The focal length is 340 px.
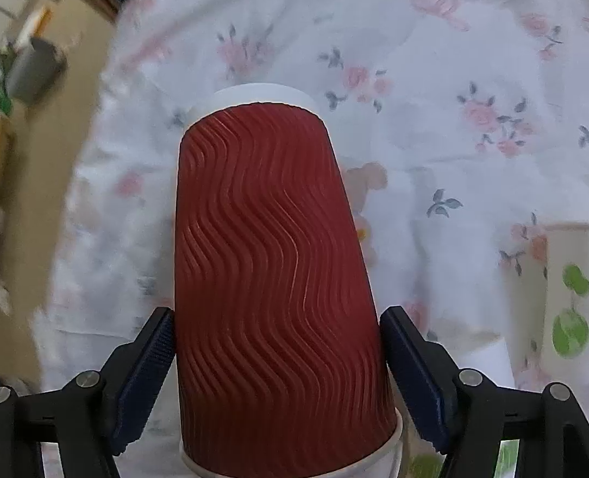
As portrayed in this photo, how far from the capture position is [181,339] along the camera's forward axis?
95 millimetres

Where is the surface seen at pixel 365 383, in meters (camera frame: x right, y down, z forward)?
(0.020, 0.041, 0.086)

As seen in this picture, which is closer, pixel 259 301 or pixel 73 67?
pixel 259 301

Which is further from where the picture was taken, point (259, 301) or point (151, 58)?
point (151, 58)

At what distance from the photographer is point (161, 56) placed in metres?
0.22

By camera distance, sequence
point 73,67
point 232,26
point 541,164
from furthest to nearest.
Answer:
point 73,67
point 232,26
point 541,164

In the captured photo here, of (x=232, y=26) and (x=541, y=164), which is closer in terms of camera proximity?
(x=541, y=164)

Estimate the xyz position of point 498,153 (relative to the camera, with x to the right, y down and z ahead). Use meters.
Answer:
(0.127, -0.051, 0.175)

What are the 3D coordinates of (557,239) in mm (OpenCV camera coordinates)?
(135, 2, 132)

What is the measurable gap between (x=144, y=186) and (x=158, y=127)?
44 mm

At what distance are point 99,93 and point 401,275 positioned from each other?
279 millimetres

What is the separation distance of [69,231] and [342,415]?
23.8cm

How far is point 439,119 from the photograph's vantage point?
183 mm

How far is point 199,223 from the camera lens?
0.10 metres

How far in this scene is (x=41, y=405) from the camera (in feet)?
0.19

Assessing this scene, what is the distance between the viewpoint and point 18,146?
1.01 metres

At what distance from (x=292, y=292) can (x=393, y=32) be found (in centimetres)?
19.8

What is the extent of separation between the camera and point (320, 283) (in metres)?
0.09

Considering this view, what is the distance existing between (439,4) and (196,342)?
26.0 cm

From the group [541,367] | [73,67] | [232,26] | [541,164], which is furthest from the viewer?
[73,67]

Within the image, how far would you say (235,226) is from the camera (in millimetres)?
94

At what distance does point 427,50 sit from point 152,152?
20.3cm

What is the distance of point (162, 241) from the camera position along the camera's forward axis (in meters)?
0.21
